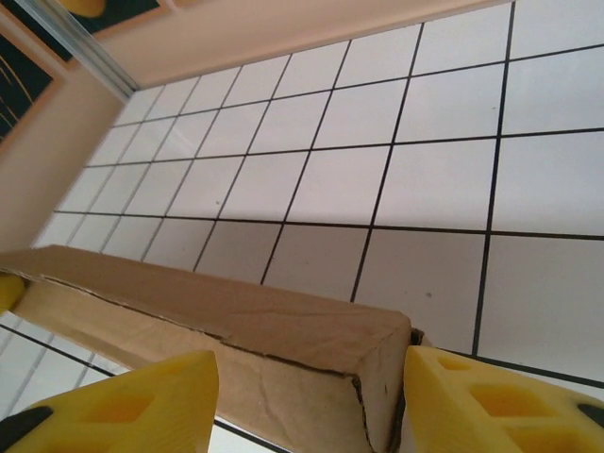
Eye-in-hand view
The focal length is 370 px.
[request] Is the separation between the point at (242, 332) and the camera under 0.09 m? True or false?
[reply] false
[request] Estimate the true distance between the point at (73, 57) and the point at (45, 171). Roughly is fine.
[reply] That's roughly 24 cm.
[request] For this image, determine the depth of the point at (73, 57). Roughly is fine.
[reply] Around 74 cm.
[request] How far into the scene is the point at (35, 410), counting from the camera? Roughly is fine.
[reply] Maybe 6 cm.
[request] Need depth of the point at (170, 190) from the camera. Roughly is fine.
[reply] 54 cm or so.
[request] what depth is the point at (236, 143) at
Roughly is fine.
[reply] Looks like 52 cm.
